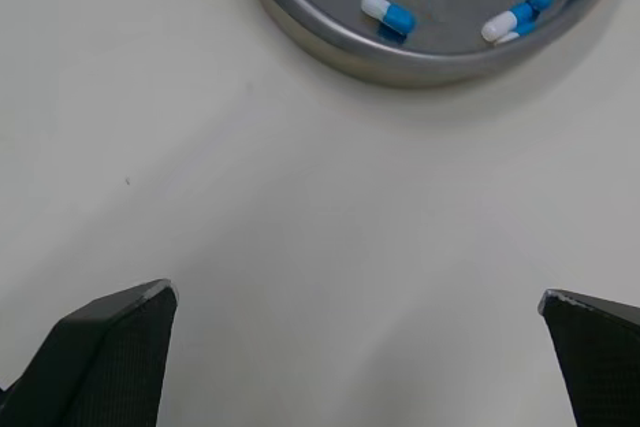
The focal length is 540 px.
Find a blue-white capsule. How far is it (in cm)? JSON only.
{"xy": [378, 8], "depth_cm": 18.8}
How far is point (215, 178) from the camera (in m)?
0.164
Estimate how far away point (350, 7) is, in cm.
18.8
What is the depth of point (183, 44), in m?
0.173
